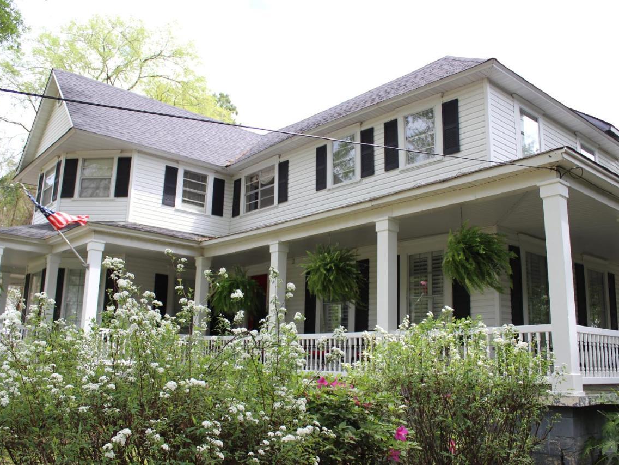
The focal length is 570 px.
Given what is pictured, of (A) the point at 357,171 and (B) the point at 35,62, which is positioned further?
(B) the point at 35,62

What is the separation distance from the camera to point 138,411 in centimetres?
358

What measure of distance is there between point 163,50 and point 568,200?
28507 millimetres

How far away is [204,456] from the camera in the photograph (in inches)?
132

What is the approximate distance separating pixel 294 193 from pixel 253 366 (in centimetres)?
1037

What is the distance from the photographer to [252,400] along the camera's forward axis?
3777 mm

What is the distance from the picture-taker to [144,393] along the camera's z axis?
3.65 m

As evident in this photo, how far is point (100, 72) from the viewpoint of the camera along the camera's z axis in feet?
103

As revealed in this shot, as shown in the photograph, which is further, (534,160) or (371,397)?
(534,160)

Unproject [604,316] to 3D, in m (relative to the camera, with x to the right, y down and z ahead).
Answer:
(7.14, 2.03, 13.76)

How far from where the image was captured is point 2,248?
13447 mm

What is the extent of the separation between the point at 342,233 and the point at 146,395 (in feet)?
28.3

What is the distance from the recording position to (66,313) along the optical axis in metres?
15.6

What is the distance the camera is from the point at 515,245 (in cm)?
1118

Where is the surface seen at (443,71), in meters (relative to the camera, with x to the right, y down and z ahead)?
(2.84, -3.42, 12.03)

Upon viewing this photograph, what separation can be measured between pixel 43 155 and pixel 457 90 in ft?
37.6

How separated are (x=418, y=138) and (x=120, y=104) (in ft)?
31.1

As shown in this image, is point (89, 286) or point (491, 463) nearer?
point (491, 463)

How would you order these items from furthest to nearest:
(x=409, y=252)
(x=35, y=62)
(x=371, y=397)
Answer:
(x=35, y=62) > (x=409, y=252) > (x=371, y=397)

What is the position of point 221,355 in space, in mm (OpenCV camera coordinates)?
(-629, 883, 4050)

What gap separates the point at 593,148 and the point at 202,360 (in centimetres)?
1302

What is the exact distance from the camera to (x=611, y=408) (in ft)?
23.7

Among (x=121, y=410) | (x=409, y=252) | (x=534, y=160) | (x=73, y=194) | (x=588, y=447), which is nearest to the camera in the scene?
(x=121, y=410)
